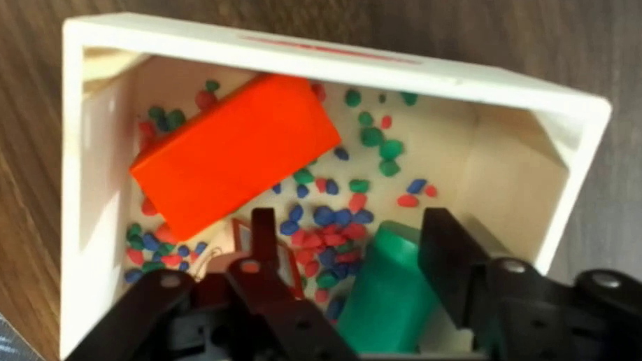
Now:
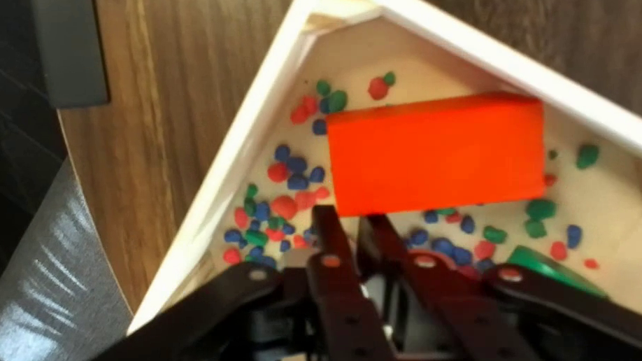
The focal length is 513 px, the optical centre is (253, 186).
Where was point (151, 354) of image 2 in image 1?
on the gripper
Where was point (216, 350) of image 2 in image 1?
on the gripper
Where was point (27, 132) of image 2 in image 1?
out of view
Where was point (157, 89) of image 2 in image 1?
out of view
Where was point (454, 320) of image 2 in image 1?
on the gripper
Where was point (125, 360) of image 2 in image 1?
on the gripper
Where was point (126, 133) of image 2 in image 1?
out of view
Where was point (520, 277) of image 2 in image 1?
on the gripper
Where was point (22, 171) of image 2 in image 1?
out of view
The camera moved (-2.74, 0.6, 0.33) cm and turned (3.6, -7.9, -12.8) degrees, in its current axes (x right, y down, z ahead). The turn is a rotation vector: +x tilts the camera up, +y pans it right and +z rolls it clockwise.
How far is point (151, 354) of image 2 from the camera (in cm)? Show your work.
Same point in image 1: it moves with the camera, so can't triangulate
Depth by eye ~ 9.3 cm
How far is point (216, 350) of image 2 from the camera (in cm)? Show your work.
Same point in image 1: it moves with the camera, so can't triangulate
Depth by eye ~ 10.3 cm
